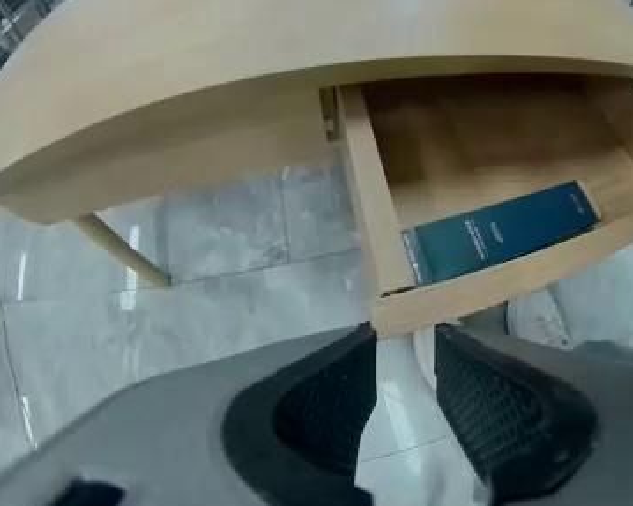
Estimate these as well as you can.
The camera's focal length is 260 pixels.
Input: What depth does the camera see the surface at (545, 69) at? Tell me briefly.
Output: The depth is 10.7 centimetres.
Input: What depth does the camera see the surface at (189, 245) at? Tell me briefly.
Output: The depth is 61.6 centimetres.
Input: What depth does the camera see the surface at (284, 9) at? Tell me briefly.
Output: The depth is 13.9 centimetres.
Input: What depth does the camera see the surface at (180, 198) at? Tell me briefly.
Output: The depth is 65.7 centimetres.
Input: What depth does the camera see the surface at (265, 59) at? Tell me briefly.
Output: The depth is 12.3 centimetres.
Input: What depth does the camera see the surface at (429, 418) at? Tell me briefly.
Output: The depth is 44.7 centimetres.
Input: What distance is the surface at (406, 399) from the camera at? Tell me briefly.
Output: Around 46.6 centimetres.
